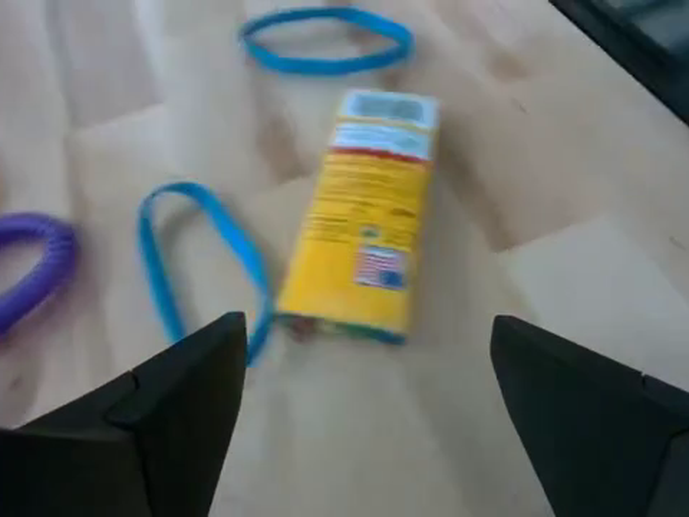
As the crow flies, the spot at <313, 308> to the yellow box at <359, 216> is 1.3 in.
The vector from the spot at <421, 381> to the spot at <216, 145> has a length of 4.7 in.
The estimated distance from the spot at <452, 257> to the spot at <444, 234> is 0.4 in.
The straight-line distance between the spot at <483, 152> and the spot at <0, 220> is 6.9 in.
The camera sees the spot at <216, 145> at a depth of 7.2 in.
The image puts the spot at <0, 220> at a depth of 6.2 in.
